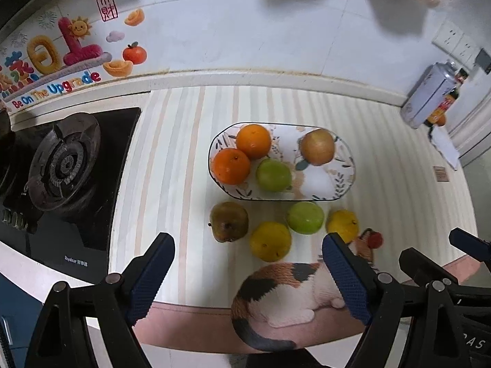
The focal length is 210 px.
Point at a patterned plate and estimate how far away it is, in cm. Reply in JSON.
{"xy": [327, 182], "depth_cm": 38.1}
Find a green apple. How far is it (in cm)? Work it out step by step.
Position in the image: (306, 216)
Edge pixels: (286, 218), (324, 218)
Span in pixels = 324 - 286 = 38 px
Physical span ≈ 6.0 cm
Depth = focal length × physical span / span in pixels = 210 × 6.0 / 38 = 33.2 cm
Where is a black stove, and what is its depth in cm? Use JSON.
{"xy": [69, 224], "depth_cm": 31.7}
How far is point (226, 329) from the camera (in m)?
0.274
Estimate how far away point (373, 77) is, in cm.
44.1
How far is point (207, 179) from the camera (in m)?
0.382
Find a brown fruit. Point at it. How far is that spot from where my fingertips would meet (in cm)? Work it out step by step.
Where the fingertips would meet: pixel (246, 231), depth ≈ 13.1 cm
Brown fruit: pixel (317, 146), depth ≈ 35.0 cm
Forward = object depth - fingertip depth = 35.0 - 13.1 = 21.9 cm
Right of the fingertips ≈ 12.2 cm
Down from the fingertips ≈ -8.6 cm
Straight-line distance = √(forward² + right² + down²) = √(21.9² + 12.2² + (-8.6)²) = 26.5 cm
